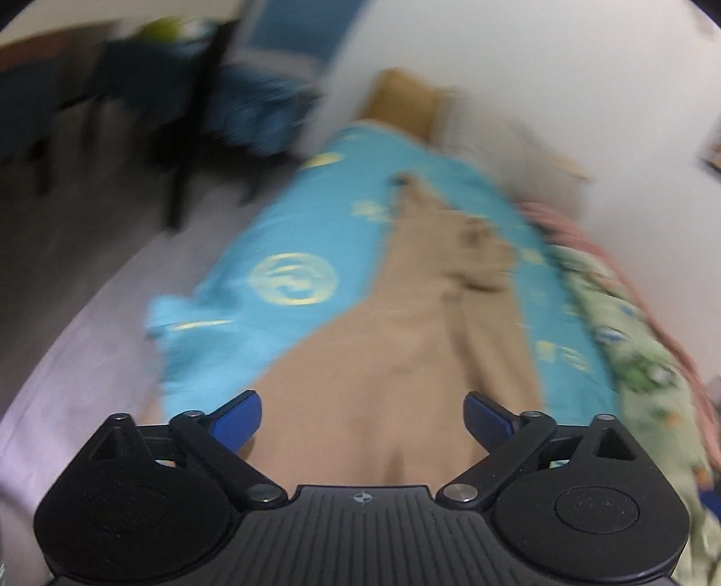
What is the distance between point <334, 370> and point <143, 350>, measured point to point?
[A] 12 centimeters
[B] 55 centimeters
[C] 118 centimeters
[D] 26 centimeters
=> [B]
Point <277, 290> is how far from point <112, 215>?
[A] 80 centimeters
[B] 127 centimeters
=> [A]
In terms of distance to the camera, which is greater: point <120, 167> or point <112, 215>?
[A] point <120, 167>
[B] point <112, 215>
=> [A]
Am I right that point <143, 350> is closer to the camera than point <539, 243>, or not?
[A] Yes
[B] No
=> [A]
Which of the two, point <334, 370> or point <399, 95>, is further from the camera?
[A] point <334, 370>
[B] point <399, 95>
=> [B]
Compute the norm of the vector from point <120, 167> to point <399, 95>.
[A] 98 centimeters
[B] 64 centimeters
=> [A]
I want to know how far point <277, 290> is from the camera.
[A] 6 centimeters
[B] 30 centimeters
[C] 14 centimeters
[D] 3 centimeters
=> [B]
